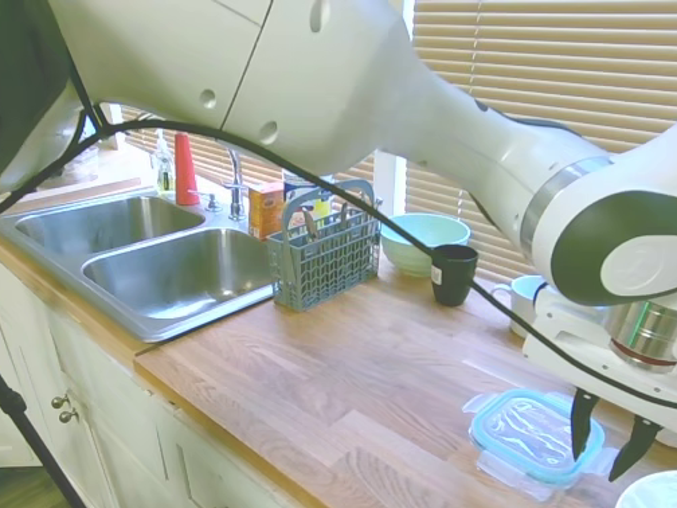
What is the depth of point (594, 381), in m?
0.48
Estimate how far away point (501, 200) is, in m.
0.41
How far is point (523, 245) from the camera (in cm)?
39.1
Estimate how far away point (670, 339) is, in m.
0.40
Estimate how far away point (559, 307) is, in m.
0.48
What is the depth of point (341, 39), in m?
0.23
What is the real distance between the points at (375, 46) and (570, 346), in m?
0.34
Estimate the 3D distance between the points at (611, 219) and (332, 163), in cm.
17.4
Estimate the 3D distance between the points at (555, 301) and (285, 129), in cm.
32.8
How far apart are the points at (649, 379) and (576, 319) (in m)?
0.08
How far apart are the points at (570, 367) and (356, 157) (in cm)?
31.9
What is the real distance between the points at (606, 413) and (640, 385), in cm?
5.3
